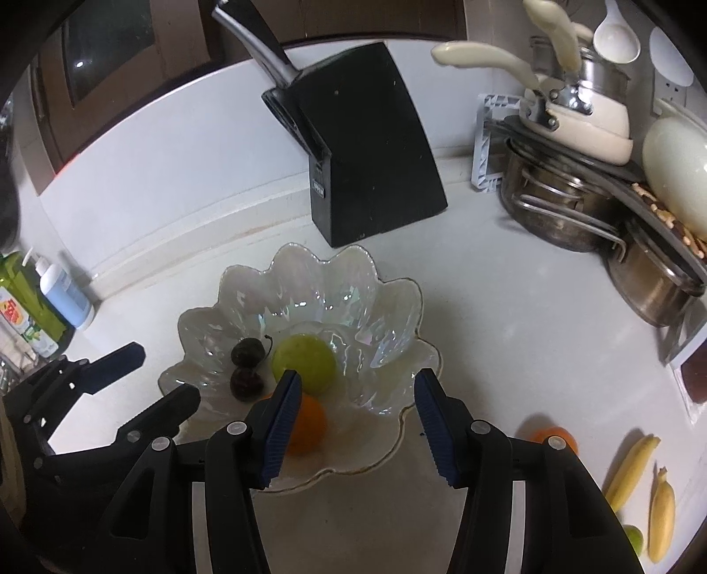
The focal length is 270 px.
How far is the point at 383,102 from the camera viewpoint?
212mm

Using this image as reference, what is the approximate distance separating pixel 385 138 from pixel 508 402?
0.272 m

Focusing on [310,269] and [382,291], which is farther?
[310,269]

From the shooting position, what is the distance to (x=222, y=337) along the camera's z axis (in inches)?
8.60

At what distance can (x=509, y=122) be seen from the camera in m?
0.269

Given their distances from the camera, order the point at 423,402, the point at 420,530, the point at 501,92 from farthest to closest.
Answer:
the point at 501,92 → the point at 420,530 → the point at 423,402

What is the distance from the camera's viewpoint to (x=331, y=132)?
8.64 inches

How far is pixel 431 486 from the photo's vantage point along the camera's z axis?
15.4 cm

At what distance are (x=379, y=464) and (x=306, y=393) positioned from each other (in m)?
0.085

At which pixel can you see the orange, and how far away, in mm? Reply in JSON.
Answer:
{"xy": [309, 424], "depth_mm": 155}

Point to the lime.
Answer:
(634, 539)

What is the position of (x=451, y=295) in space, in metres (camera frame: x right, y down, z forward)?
(0.094, -0.009, 0.263)

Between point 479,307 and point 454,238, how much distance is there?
0.113 meters

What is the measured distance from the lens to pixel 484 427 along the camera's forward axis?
7.2 centimetres

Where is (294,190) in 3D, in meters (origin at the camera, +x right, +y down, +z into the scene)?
(-0.090, -0.162, 0.360)

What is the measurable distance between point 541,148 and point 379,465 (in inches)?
14.28

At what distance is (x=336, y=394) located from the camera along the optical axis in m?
0.196

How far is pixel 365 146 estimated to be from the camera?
243 millimetres
